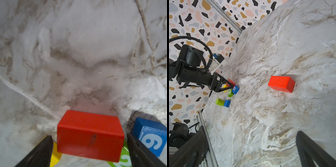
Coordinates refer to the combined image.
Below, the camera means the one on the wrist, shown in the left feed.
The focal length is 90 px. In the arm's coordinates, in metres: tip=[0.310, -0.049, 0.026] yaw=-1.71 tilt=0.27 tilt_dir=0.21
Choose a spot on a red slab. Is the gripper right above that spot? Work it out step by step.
Red slab: at (90, 134)
Spot straight below the gripper: (89, 142)
Gap right in the picture ≈ 0.001 m
Gap up in the picture ≈ 0.013 m
Picture right, in the arm's axes = (cos(yaw), sin(yaw)) = (cos(-1.71), sin(-1.71)) = (-0.139, -0.990)
Picture up, in the arm's axes = (-sin(yaw), cos(yaw)) = (0.990, -0.139)
Move = gap right · picture right + gap up · picture up = 0.001 · (-0.139, -0.990) + 0.013 · (0.990, -0.139) = (0.013, -0.003) m
New position = tip + move = (0.310, -0.049) + (0.013, -0.003) = (0.323, -0.052) m
Length of the move = √(0.013² + (-0.003)²) = 0.013 m
Lined up (within 0.02 m)? 0.013 < 0.02, so yes
